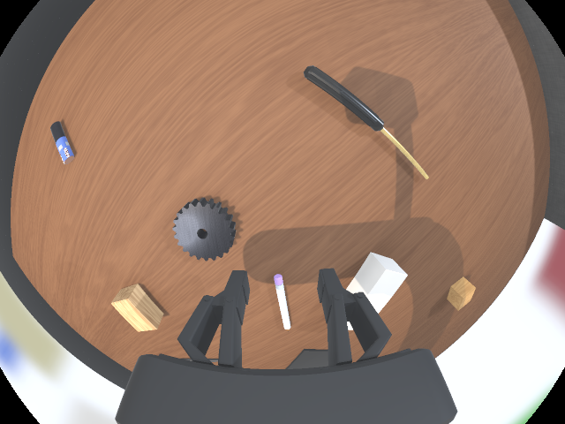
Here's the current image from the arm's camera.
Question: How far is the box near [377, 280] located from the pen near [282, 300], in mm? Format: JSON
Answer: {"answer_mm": 98}

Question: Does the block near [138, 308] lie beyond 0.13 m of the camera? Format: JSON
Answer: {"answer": true}

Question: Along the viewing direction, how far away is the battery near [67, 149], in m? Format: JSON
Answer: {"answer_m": 0.109}

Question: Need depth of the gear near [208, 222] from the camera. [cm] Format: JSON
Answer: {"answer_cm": 15.0}

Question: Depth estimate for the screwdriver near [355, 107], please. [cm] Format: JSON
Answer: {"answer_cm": 13.3}

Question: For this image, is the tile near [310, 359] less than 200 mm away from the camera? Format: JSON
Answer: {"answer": false}

